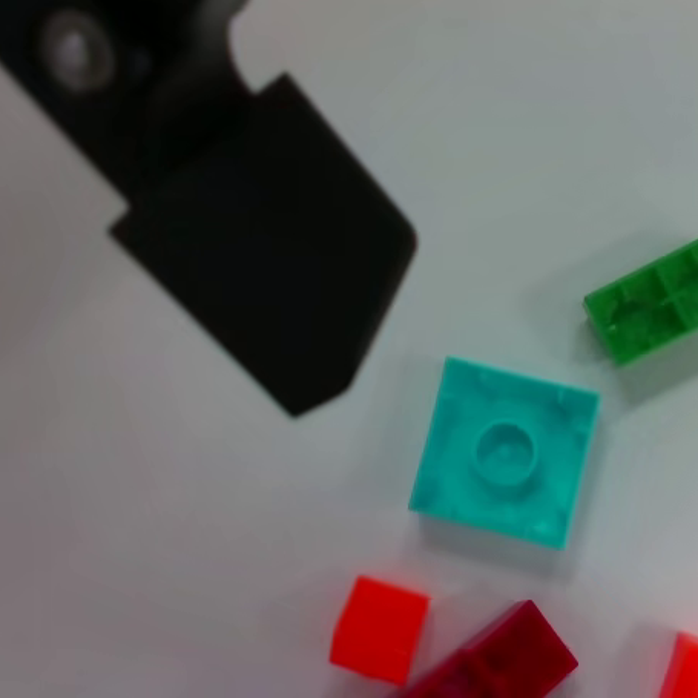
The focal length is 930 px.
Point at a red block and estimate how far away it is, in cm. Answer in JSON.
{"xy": [381, 622], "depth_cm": 18.3}
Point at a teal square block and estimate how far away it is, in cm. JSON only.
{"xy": [510, 436], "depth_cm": 18.8}
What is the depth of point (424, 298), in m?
0.198
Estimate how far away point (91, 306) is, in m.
0.201
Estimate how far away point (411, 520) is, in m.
0.194
